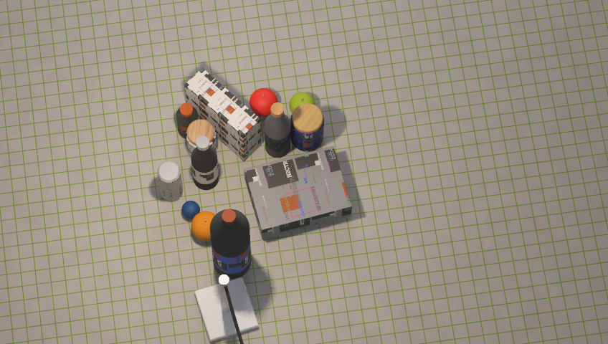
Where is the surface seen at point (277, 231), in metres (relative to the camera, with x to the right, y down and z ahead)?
(-0.060, 0.136, 4.852)

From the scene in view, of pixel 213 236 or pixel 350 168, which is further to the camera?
pixel 350 168

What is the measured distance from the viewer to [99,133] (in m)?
4.965

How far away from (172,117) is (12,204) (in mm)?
429

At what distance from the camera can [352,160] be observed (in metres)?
4.947

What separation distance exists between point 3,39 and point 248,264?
2.724 feet

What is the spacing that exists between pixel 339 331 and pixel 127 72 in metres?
0.814

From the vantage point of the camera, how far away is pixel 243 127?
4.797 meters

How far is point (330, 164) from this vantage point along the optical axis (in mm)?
4873

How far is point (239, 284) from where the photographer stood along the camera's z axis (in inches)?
189.78

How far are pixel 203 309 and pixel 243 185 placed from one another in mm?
318

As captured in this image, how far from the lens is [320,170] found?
486.8 cm

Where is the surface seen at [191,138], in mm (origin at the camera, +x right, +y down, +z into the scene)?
(-259, -77, 4835)

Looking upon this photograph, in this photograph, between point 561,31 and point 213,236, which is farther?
point 561,31

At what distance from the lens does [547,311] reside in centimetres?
482.0

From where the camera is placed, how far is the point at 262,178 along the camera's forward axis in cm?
485.9
